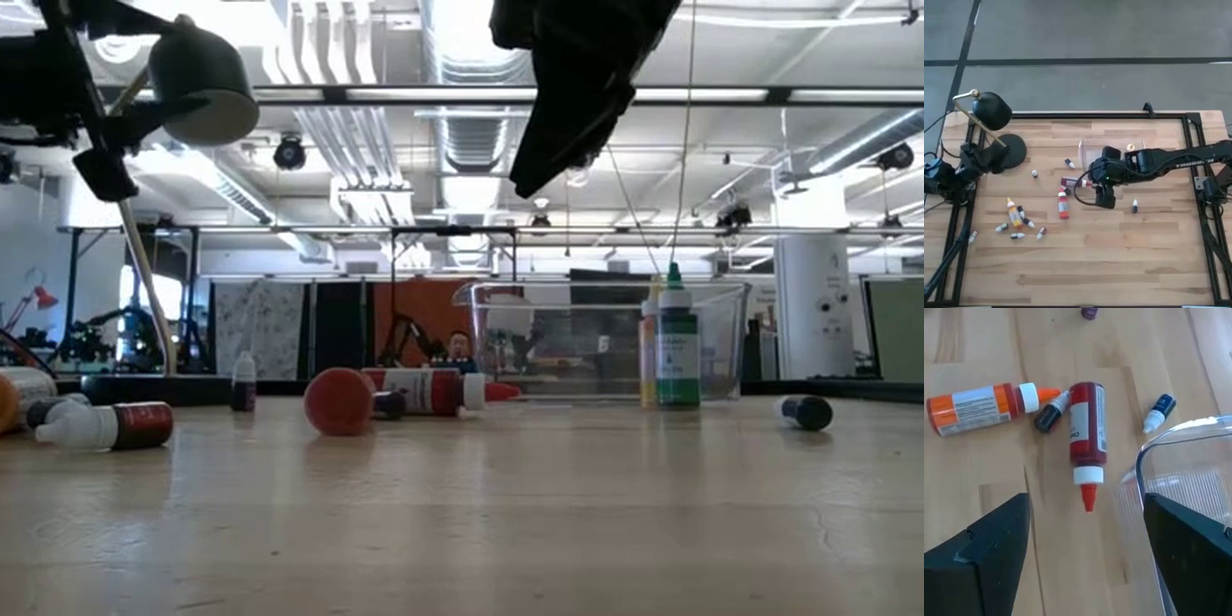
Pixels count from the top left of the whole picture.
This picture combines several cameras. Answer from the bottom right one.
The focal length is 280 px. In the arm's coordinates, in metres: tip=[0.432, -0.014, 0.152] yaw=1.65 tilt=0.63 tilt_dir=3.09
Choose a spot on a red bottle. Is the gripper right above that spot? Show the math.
Red bottle: pixel (1086, 419)
Spot straight below the gripper: (1062, 526)
Error right in the picture ≈ 0.017 m
Error up in the picture ≈ 0.093 m
Picture right, in the arm's axes = (cos(yaw), sin(yaw)) = (cos(1.65), sin(1.65)) = (-0.079, 0.997)
Picture up, in the arm's axes = (-sin(yaw), cos(yaw)) = (-0.997, -0.079)
Move = error right × picture right + error up × picture up = 0.017 × (-0.079, 0.997) + 0.093 × (-0.997, -0.079) = (-0.094, 0.010) m
New position = tip + move = (0.432, -0.014) + (-0.094, 0.010) = (0.338, -0.004) m
Length of the move = √((-0.094)² + 0.010²) = 0.095 m
Lined up (within 0.02 m)? 0.095 ≥ 0.02, so no
